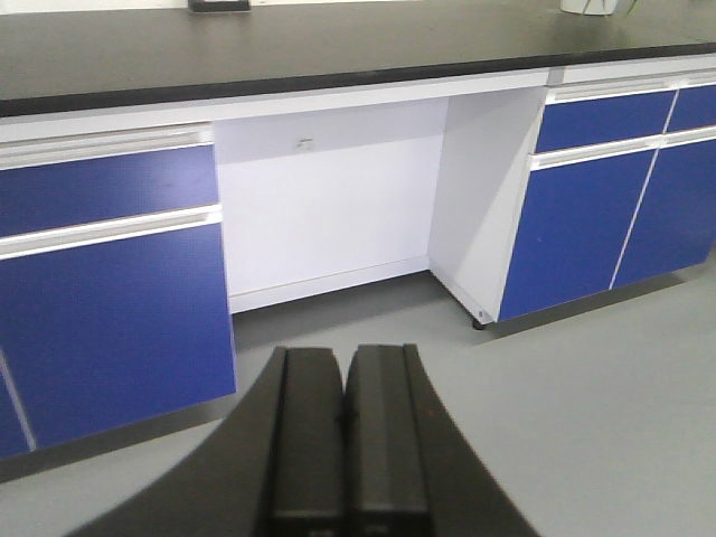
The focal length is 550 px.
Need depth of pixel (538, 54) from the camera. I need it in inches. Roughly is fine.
About 42 inches.
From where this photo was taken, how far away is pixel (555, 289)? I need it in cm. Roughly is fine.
About 148 centimeters.
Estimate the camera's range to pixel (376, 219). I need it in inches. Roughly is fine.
About 62 inches.
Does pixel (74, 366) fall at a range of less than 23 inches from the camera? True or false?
False.
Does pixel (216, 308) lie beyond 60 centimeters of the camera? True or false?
True.
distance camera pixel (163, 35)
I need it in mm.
About 1128 millimeters.
